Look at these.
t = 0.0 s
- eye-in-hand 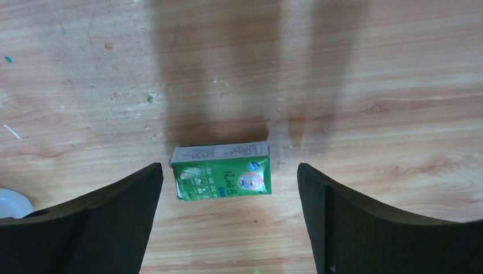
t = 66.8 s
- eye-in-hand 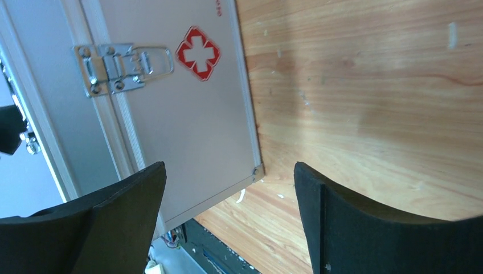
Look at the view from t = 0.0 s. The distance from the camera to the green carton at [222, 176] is 14.2 cm.
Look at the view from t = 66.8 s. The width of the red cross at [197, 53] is 3.2 cm.
